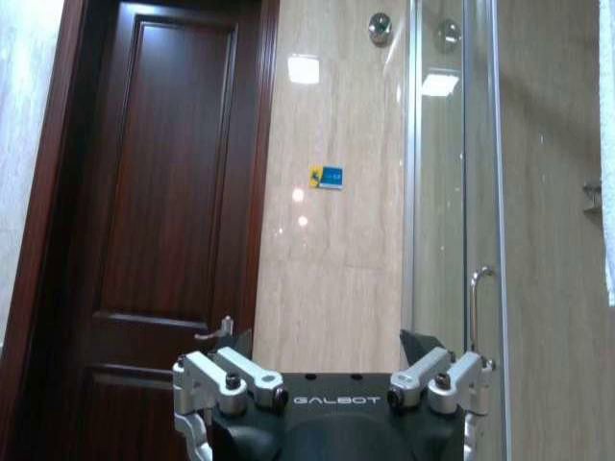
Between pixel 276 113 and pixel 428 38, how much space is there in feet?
2.040

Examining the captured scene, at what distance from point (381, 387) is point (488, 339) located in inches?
27.21

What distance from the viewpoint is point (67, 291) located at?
1.123m

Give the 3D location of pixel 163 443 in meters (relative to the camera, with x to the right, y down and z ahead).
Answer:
(-0.505, 0.531, 1.065)

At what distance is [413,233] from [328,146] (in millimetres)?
382

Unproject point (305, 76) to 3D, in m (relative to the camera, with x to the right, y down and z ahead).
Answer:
(-0.025, -0.443, 1.163)

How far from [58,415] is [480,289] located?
53.52 inches

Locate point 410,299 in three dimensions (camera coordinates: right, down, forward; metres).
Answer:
(0.337, 0.162, 1.072)

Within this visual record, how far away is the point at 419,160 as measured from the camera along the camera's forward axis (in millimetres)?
1125

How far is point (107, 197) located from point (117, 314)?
0.332 meters

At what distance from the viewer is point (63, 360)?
3.586 feet

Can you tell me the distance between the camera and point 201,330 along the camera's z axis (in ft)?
3.678

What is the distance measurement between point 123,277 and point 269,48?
82.9 cm

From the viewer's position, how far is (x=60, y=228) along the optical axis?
109.2 cm

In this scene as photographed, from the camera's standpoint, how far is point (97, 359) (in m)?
1.100

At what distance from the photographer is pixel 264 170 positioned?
110.8 centimetres

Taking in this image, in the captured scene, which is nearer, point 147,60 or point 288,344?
point 288,344

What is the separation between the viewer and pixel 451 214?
36.31 inches

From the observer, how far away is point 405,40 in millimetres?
1214
